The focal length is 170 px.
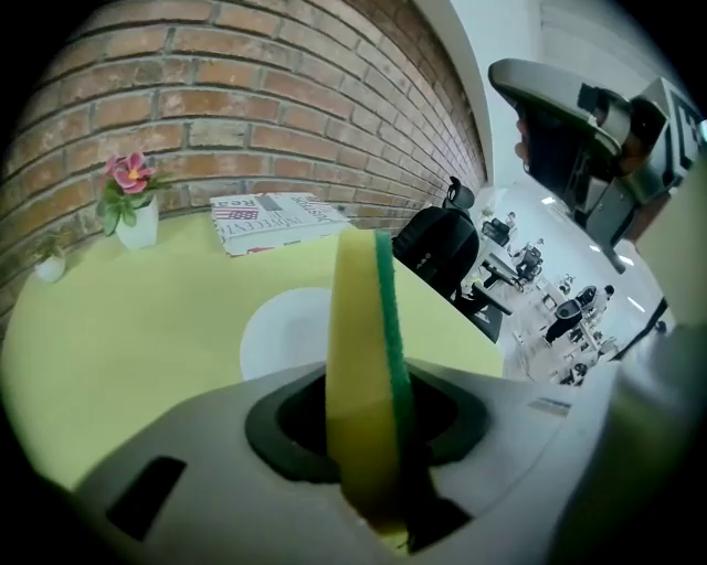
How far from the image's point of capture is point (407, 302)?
0.267 m

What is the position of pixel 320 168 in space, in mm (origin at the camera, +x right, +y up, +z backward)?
(-100, 302, -393)

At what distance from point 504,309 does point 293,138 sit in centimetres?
98.4

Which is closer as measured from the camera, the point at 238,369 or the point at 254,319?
the point at 238,369

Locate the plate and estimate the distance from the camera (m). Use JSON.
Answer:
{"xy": [277, 331], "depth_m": 0.155}

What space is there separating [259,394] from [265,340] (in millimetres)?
93

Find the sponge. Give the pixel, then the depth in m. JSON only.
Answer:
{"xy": [365, 354], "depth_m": 0.081}

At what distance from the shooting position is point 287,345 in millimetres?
151

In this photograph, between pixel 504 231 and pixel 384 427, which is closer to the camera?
pixel 384 427

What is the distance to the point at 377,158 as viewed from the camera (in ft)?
1.609

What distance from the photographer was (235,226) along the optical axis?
206 millimetres

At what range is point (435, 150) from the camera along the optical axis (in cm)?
66.1

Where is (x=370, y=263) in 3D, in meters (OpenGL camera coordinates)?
(0.008, 0.011, -0.105)

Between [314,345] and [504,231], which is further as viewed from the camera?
[504,231]

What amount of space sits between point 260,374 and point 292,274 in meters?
0.143

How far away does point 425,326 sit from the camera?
0.241 metres

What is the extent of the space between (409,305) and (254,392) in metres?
0.242

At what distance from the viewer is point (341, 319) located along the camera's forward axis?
92 millimetres

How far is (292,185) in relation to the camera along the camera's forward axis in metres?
0.373
